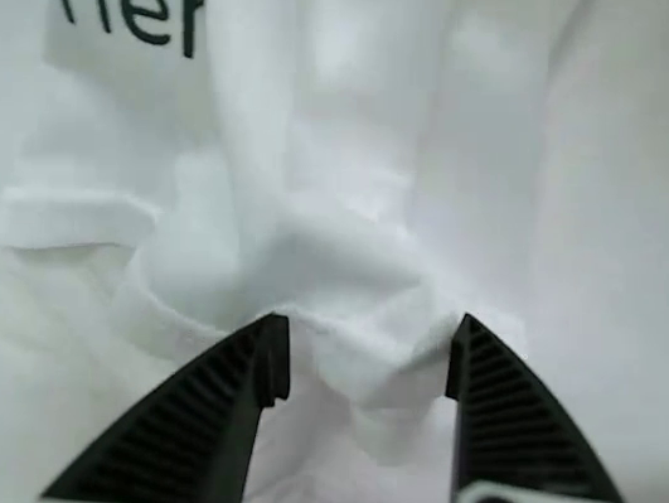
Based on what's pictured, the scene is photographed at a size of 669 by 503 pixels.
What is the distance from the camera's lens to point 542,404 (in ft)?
0.325

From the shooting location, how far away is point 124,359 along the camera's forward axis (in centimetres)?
18.5

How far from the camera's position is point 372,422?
16.6 cm

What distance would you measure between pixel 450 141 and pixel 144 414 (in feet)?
0.308

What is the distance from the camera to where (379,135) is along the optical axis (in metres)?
0.141

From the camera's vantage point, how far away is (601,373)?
0.154 metres

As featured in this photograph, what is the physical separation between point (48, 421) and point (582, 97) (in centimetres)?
19.8

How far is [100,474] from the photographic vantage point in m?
0.083

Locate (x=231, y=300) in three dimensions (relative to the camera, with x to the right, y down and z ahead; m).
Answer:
(-0.028, 0.013, 0.151)

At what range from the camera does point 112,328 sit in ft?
0.594

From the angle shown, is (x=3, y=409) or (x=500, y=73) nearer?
(x=500, y=73)

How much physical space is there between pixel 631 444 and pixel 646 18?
0.357ft

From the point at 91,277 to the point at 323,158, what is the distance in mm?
88

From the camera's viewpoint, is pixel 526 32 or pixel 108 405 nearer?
pixel 526 32

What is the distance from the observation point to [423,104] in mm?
139

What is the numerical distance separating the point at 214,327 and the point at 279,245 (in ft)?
0.104

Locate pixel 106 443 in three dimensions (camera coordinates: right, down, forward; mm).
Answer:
(-36, 30, 89)

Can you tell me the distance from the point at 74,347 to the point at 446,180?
133mm

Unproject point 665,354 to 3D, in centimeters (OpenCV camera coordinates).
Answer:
(8.5, 2.6, 14.9)

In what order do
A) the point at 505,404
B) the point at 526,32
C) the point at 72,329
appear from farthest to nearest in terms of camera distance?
the point at 72,329 → the point at 526,32 → the point at 505,404

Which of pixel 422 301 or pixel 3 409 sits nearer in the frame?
pixel 422 301

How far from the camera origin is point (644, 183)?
0.137m

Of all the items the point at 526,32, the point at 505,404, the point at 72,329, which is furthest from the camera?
the point at 72,329
